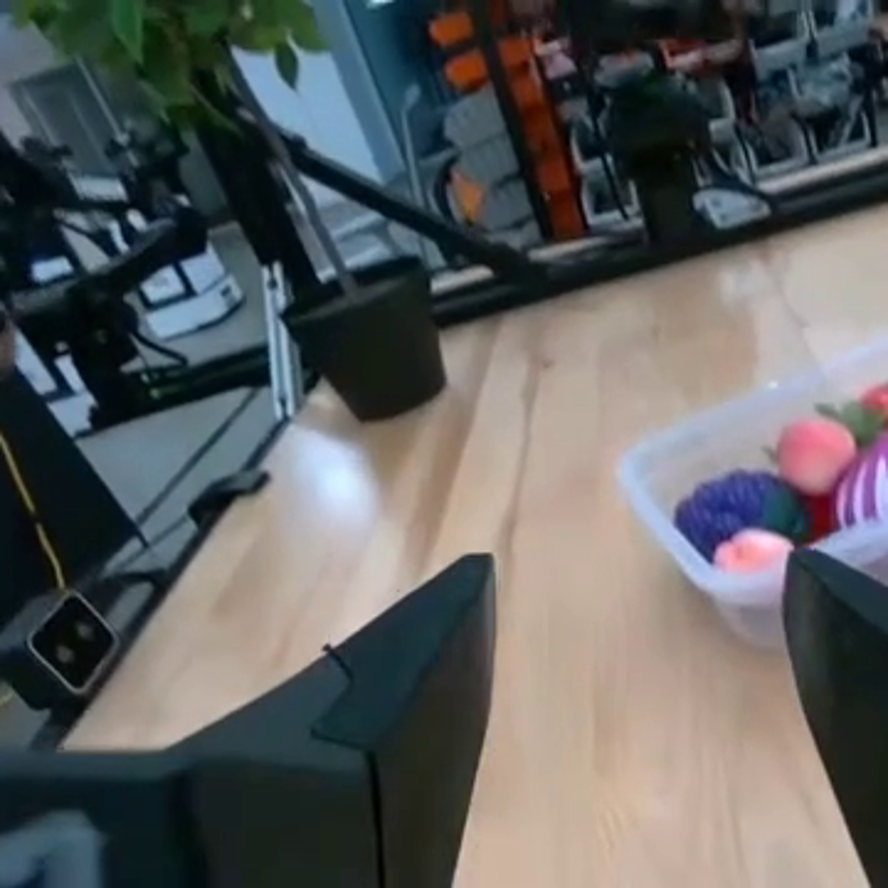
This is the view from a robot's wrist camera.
### Where should a robot be, left or right of the produce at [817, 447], to pull it away from the side edge of the picture it's nearest?
left

### If a marble started at the produce and rolled straight toward the left edge of the photo, would it cross the photo's centre line?
yes

